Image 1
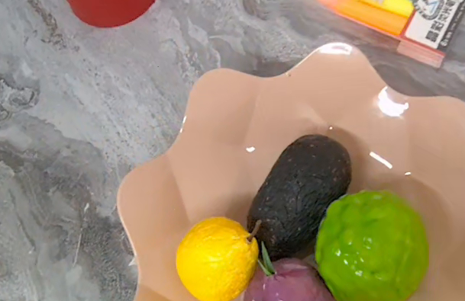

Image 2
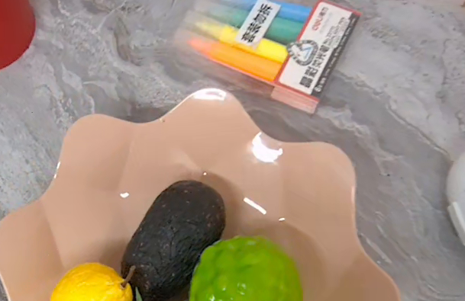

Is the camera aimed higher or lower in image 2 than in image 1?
higher

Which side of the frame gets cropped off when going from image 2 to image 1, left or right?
right

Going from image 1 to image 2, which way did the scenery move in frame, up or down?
down

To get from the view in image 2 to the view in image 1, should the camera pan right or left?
left

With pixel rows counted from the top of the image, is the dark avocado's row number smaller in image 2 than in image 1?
no

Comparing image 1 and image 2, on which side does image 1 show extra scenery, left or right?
left

